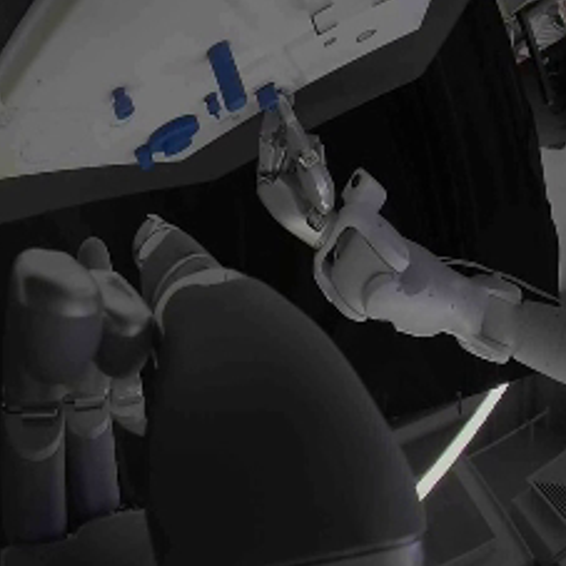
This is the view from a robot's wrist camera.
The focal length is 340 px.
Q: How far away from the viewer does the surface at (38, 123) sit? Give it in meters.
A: 0.179 m
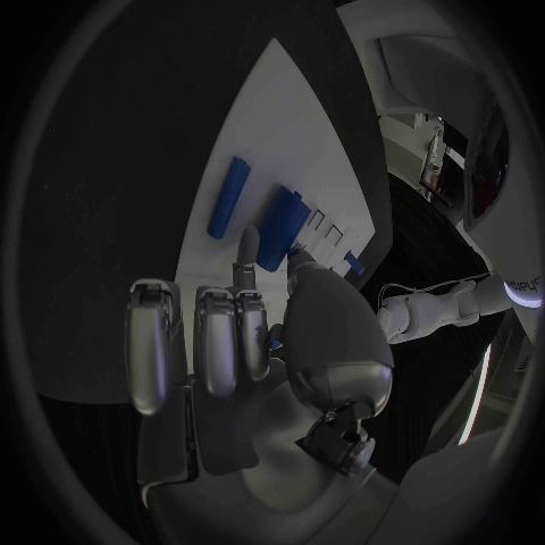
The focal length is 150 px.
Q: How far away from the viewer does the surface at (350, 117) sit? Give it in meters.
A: 0.124 m
